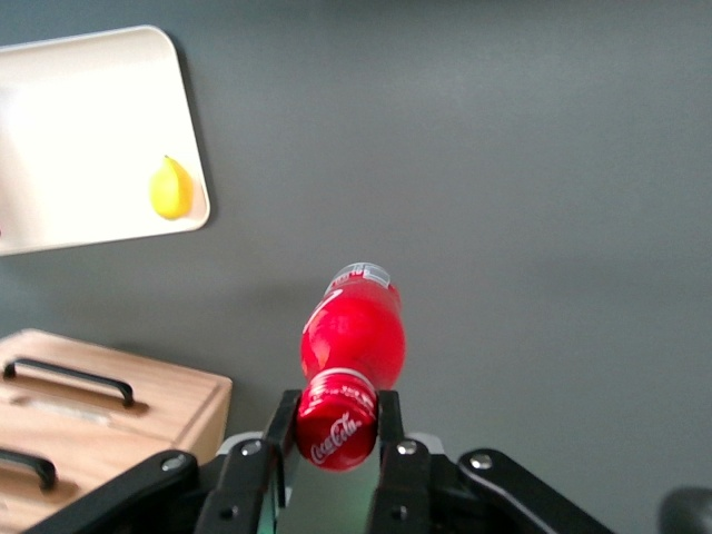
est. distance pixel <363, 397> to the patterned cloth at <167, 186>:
no patterned cloth visible
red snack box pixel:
not in this picture
